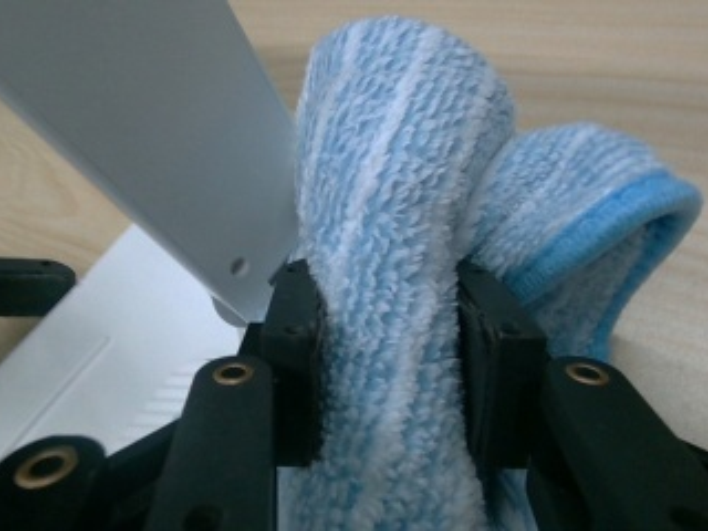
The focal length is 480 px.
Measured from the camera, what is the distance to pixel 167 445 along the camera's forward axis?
64mm

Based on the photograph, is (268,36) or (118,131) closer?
(118,131)

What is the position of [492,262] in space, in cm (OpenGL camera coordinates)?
(2.5, 0.1, -8.7)

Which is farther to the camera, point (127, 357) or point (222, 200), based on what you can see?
point (127, 357)

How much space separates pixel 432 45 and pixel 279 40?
0.671 ft

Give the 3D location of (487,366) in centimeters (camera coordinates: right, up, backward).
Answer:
(1.9, -1.4, -6.9)

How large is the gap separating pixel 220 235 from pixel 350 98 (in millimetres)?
39

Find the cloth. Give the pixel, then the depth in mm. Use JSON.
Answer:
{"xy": [401, 142], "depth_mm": 78}

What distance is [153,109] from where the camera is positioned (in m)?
0.078

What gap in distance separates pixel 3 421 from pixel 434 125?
0.180m

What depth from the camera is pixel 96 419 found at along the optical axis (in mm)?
148

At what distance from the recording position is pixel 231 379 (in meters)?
0.065

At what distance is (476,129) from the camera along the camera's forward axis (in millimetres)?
81

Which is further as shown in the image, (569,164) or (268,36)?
(268,36)

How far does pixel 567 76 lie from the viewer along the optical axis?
18.0 centimetres

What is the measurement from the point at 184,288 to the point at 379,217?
10.8 centimetres

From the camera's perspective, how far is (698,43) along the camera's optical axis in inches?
6.66

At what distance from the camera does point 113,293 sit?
6.93 inches
